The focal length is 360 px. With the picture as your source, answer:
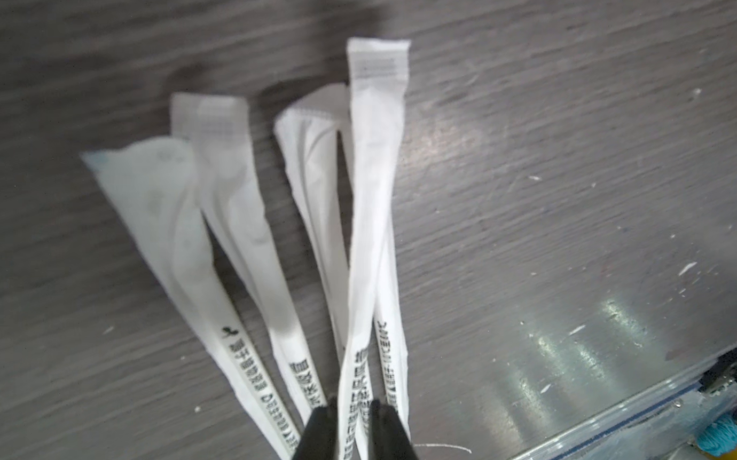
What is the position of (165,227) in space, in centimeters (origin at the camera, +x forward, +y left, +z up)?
(7.0, 4.1, 0.1)

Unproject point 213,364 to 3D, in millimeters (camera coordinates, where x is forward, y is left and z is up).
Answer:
(104, 46, -37)

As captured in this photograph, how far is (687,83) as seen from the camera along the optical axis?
11.1cm

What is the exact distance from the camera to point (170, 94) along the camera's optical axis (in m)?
0.059

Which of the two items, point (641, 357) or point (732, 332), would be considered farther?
point (732, 332)

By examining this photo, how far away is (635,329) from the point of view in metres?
0.232

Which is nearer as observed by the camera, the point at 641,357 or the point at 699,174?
the point at 699,174

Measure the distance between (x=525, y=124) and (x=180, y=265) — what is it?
0.090 m

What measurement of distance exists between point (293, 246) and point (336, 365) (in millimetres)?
58

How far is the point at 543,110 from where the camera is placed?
0.310 feet

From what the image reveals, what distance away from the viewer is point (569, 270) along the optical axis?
0.152 meters

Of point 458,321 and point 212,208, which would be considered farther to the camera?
point 458,321

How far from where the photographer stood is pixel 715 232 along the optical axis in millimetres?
189

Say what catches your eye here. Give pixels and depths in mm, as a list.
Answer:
- straws [372, 228]: 84 mm

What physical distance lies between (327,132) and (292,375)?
76mm

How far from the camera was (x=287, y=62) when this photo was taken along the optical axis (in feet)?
0.208

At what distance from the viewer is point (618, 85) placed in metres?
0.100

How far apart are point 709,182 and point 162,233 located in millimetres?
200
